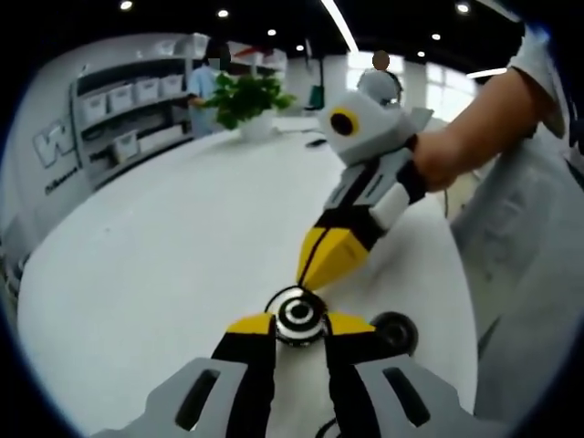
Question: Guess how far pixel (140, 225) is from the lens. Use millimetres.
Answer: Approx. 265 millimetres

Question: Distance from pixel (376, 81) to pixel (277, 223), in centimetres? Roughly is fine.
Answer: Approx. 20 centimetres

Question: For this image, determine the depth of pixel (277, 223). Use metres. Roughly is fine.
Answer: Approx. 0.25 metres

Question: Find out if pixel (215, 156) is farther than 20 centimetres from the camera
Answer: Yes

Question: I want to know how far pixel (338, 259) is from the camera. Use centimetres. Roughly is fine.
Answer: Approx. 13 centimetres

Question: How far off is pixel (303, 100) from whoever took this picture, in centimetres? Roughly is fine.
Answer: Approx. 380 centimetres

